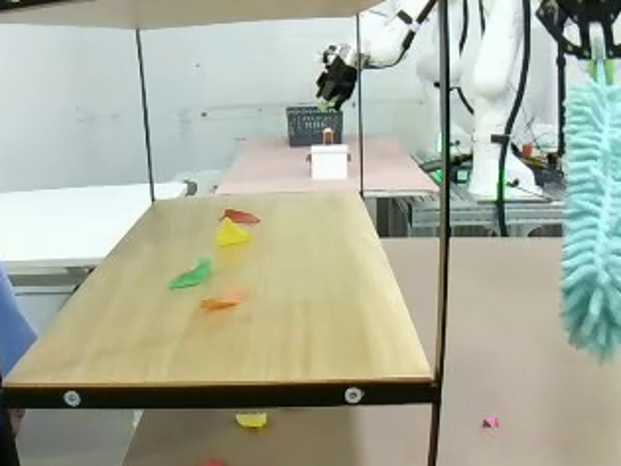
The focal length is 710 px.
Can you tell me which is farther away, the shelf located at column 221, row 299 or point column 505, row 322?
point column 505, row 322

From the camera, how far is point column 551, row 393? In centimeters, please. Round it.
62 centimeters

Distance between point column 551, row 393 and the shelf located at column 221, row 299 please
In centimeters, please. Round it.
36 centimeters

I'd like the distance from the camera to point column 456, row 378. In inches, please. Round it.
26 inches

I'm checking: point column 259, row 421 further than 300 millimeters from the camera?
yes

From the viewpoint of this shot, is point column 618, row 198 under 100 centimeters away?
yes

